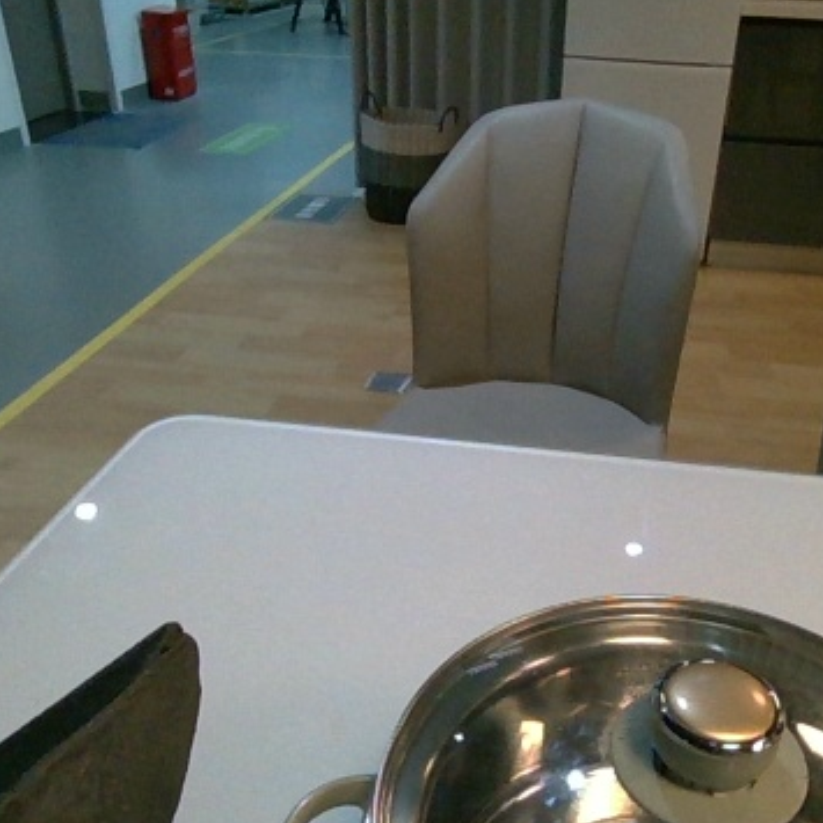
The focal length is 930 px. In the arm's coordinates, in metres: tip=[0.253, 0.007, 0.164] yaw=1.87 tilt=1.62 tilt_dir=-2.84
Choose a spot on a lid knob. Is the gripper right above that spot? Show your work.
Lid knob: at (719, 712)
Where the gripper would land: below the picture
Offset right in the picture ≈ 0.074 m
Offset up in the picture ≈ 0.163 m
Picture right, in the arm's axes = (cos(yaw), sin(yaw)) = (cos(1.87), sin(1.87)) = (-0.295, 0.956)
Picture up, in the arm's axes = (-sin(yaw), cos(yaw)) = (-0.956, -0.295)
Move = offset right × picture right + offset up × picture up = 0.074 × (-0.295, 0.956) + 0.163 × (-0.956, -0.295) = (-0.178, 0.023) m
New position = tip + move = (0.253, 0.007) + (-0.178, 0.023) = (0.075, 0.030) m
Length of the move = √((-0.178)² + 0.023²) = 0.179 m
Lined up (within 0.02 m)? 0.179 ≥ 0.02, so no
